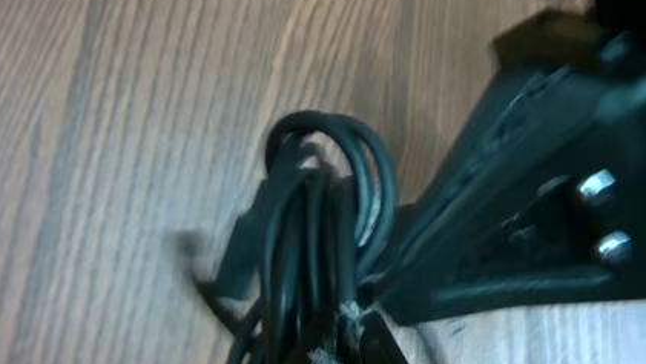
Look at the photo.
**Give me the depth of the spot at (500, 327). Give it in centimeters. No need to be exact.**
29 cm

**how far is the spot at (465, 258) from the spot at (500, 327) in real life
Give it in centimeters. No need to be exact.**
19 cm

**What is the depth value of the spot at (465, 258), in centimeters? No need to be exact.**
13 cm

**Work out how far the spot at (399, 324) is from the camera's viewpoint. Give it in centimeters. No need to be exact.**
14 cm

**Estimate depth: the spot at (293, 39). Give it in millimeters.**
320 mm

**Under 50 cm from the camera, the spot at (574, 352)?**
yes

